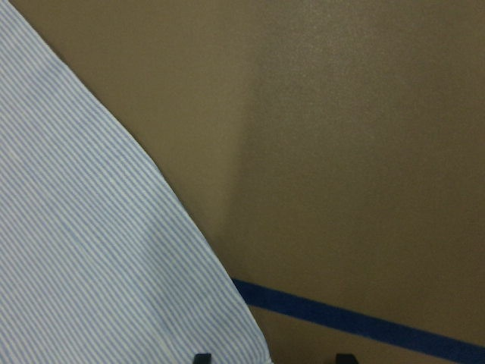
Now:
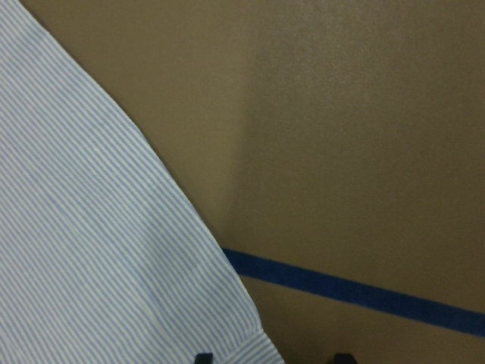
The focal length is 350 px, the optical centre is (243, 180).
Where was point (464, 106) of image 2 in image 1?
[463, 147]
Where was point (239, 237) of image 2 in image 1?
[248, 268]
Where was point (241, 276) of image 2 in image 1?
[250, 306]
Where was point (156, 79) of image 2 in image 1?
[171, 114]
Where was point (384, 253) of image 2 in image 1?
[388, 286]
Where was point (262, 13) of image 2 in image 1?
[273, 54]
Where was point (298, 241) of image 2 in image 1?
[306, 273]
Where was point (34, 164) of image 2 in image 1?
[50, 194]
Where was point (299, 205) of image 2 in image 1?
[307, 238]
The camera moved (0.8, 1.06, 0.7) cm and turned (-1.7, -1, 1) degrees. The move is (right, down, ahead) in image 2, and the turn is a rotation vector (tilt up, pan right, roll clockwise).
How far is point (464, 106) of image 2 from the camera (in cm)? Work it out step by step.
Match in image 1: (463, 147)
Lens distortion: small
With the camera's turn undone = (463, 147) rotated by (1.7, 1, -1) degrees = (472, 132)
Shift in y = 132 − 106 = 26 px
Pixels from centre = 132 − 180 = -48 px
Depth = (focal length × move down − pixels from centre × move ahead) ÷ shift = (350 × 1.06 − (-48) × 0.7) ÷ 26 = (371 − (-33.6)) ÷ 26 = 404.6 ÷ 26 = 15.6 cm
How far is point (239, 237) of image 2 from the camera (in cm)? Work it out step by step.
Match in image 1: (248, 268)
Lens distortion: small
With the camera's turn undone = (248, 268) rotated by (1.7, 1, -1) degrees = (255, 257)
Shift in y = 257 − 237 = 20 px
Pixels from centre = 257 − 180 = 77 px
Depth = (focal length × move down − pixels from centre × move ahead) ÷ shift = (350 × 1.06 − 77 × 0.7) ÷ 20 = (371 − 53.9) ÷ 20 = 317.1 ÷ 20 = 15.9 cm
